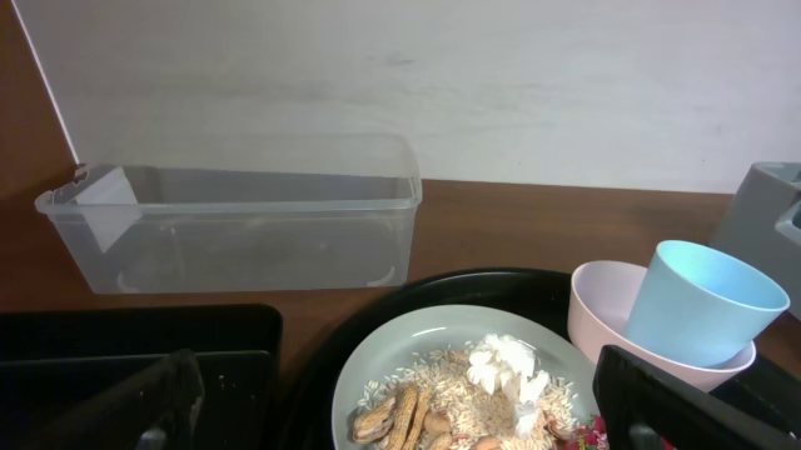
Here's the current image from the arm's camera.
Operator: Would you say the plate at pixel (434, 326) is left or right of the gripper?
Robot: right
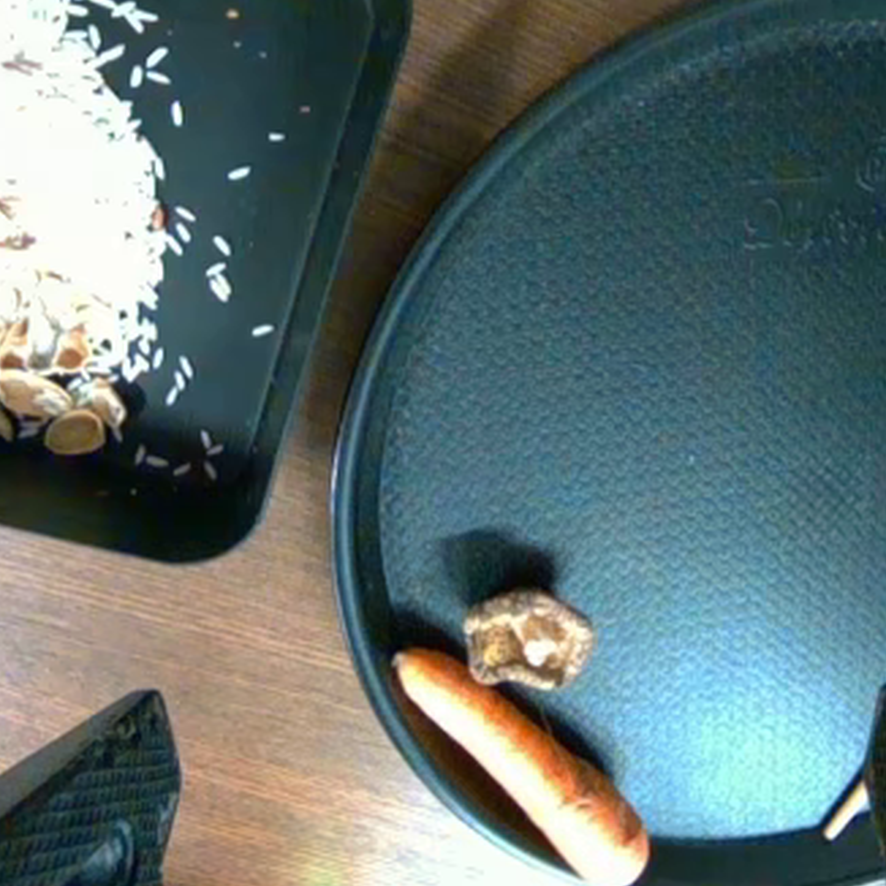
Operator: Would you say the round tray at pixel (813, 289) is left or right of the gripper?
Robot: right
